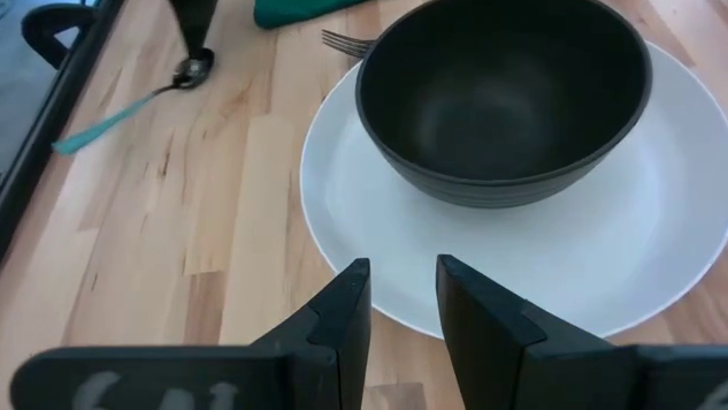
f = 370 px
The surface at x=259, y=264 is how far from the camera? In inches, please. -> around 11 in
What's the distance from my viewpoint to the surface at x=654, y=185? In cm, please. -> around 22 cm
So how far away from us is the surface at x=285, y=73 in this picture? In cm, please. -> around 37 cm
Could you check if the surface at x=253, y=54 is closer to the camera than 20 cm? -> no
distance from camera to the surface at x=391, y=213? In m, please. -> around 0.26 m
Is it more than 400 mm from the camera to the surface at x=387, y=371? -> no
